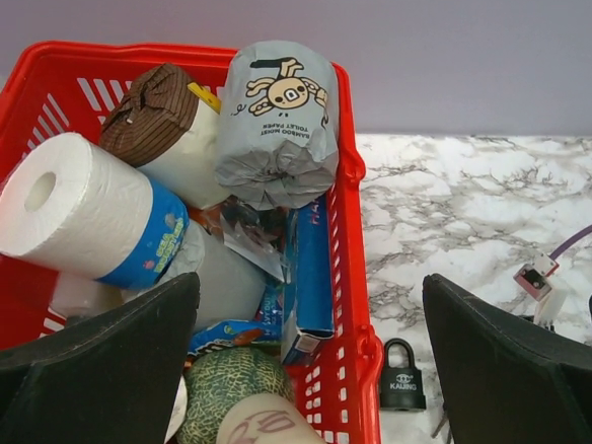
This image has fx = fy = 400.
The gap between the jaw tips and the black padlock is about 381mm.
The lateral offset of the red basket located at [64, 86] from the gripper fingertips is 262mm to the left.
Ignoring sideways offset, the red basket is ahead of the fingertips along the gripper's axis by 290mm.
